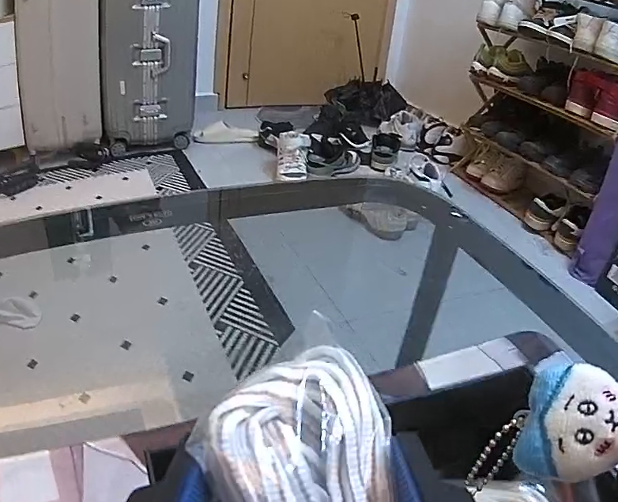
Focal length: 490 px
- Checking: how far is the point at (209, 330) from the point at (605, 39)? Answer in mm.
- roughly 1442 millimetres
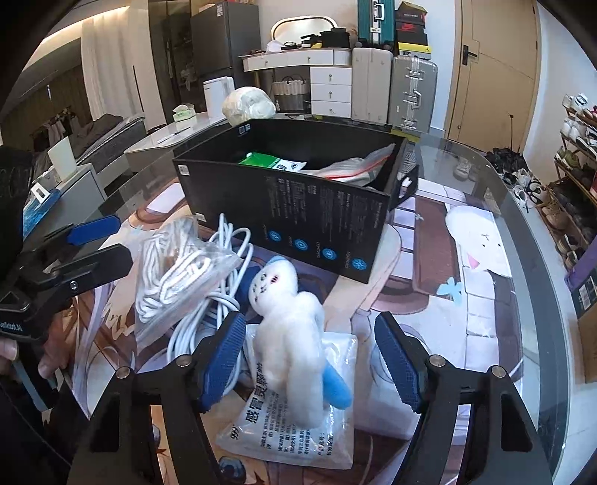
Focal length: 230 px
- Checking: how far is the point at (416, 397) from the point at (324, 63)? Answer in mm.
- roughly 2037 millimetres
